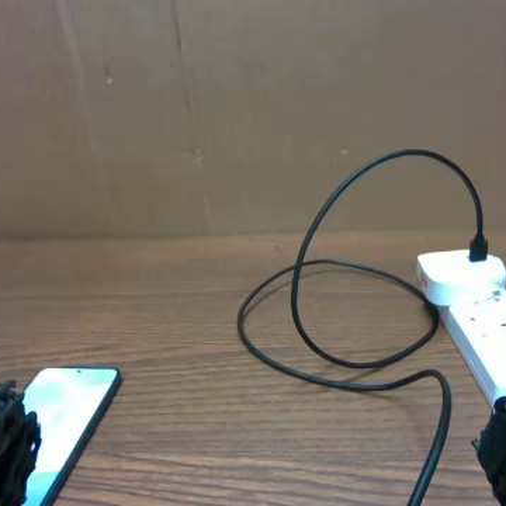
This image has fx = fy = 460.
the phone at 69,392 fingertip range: 32 centimeters
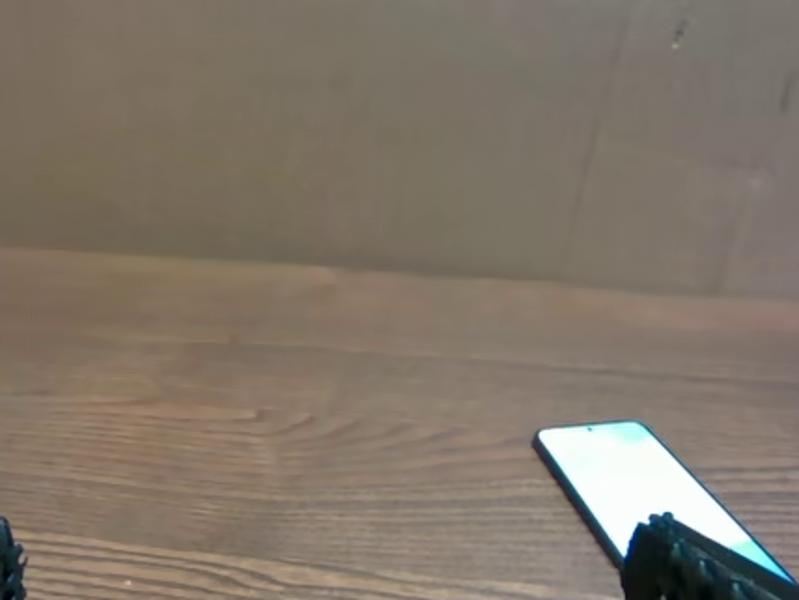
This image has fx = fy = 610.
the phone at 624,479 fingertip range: 31 centimeters
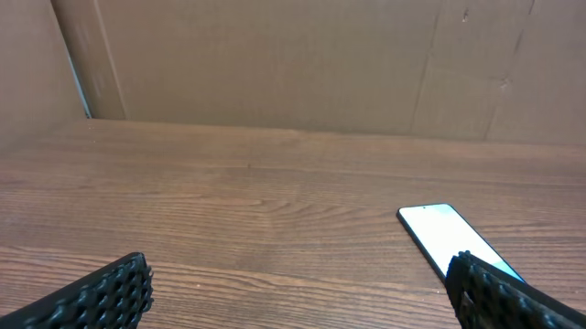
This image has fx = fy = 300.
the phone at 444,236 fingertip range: 30 centimeters
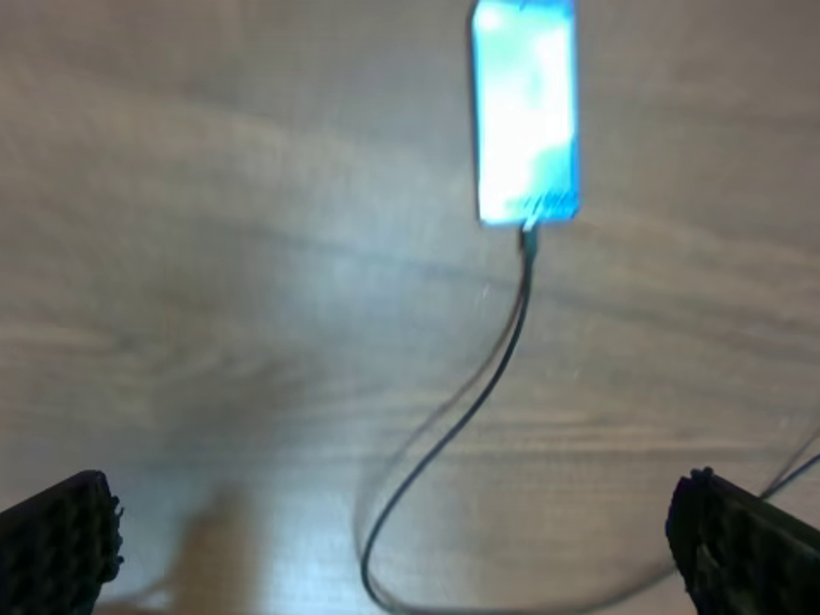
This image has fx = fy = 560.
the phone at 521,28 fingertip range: 39 centimeters
